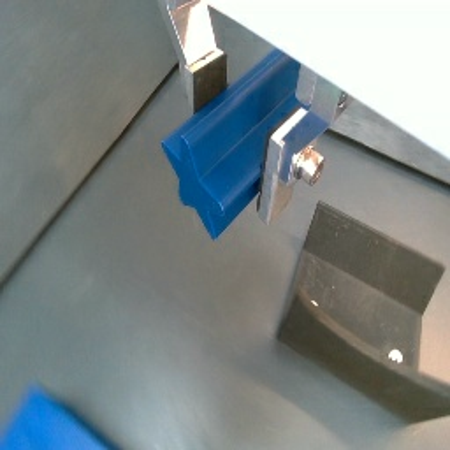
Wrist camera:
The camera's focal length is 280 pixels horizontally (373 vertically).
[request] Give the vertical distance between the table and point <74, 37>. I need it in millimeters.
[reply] 79 millimeters
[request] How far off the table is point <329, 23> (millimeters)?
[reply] 219 millimeters
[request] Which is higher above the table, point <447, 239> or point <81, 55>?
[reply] point <81, 55>
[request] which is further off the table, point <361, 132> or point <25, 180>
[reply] point <25, 180>
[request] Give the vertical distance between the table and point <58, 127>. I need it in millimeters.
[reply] 44 millimeters
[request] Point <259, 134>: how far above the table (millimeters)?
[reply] 154 millimeters
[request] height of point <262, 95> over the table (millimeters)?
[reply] 159 millimeters
